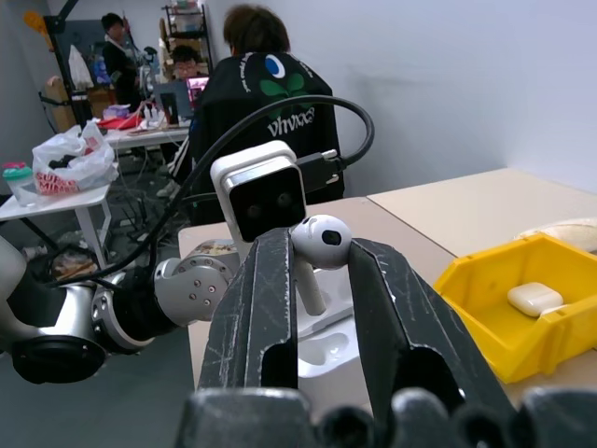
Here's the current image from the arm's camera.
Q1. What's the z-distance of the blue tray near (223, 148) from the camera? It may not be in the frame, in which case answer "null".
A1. null

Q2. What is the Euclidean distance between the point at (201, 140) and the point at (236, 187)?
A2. 88.2cm.

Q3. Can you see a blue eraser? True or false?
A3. False.

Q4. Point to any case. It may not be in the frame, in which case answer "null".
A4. (322, 337)

